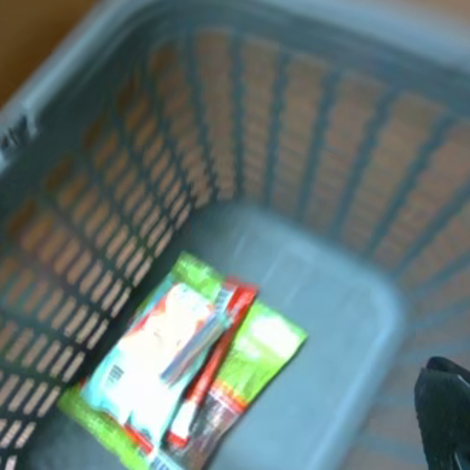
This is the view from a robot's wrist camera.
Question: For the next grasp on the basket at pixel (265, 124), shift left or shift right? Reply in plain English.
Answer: Right.

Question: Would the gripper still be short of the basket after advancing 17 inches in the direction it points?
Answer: No.

